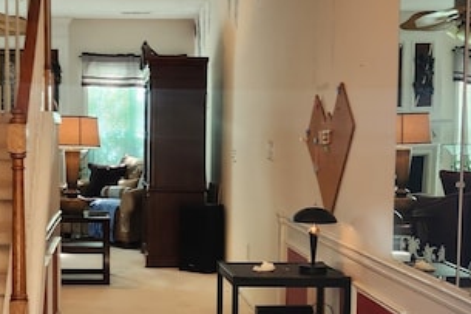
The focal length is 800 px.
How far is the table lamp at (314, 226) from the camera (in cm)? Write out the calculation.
Endpoints: (306, 207), (323, 268)
Physical size ≈ 27.8 cm
Size in the image = √((323 − 306)² + (268 − 207)²) = 63 px
Distance from the camera = focal length × physical size / size in the image = 800 × 27.8 / 63 = 353.0 cm
